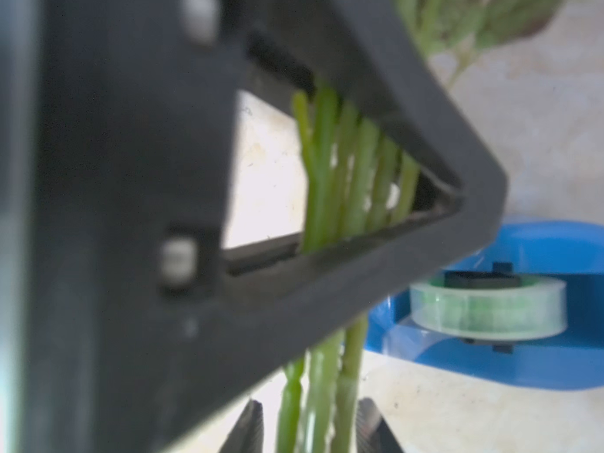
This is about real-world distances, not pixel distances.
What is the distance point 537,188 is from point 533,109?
0.111 feet

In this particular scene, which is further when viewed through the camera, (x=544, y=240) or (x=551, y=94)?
(x=551, y=94)

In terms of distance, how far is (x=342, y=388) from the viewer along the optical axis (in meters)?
0.064

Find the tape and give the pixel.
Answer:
(486, 307)

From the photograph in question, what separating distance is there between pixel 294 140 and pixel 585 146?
0.136m

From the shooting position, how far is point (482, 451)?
0.469 feet

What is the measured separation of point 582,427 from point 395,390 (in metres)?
0.085

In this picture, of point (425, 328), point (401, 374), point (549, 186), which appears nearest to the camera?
point (425, 328)

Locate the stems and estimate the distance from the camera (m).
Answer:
(318, 395), 0.063 m

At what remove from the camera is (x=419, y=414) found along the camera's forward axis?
151mm

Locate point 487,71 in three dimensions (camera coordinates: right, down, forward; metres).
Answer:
(0.087, -0.068, 0.136)

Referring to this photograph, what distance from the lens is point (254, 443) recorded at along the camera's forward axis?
7.5 cm

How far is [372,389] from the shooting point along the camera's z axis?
157 millimetres

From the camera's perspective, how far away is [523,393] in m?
0.137

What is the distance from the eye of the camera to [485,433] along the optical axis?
0.466 ft

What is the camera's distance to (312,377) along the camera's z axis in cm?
6.3

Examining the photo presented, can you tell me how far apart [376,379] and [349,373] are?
10.8 cm

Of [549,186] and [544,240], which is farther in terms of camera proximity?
[549,186]

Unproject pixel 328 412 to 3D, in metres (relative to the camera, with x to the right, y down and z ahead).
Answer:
(0.006, 0.038, 0.063)
